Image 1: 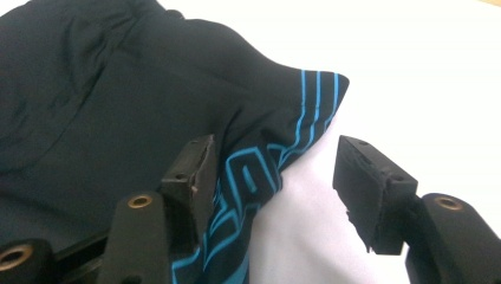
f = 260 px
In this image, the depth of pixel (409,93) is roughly 198 mm.
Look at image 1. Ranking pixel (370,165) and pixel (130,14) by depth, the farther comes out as pixel (130,14).
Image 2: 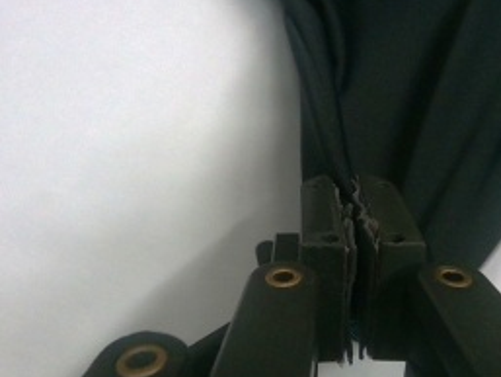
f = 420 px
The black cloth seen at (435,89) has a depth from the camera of 171 mm.
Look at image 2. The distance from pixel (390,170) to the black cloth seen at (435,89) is 43 mm.
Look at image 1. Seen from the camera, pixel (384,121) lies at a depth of 185 mm.
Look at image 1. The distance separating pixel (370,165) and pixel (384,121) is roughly 127 mm.
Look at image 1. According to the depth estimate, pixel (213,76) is 201 mm from the camera.
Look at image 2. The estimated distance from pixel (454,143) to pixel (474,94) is 26 mm.
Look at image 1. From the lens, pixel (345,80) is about 191 mm away.
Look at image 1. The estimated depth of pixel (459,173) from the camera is 166 mm.
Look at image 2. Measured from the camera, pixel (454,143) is 170 mm away.
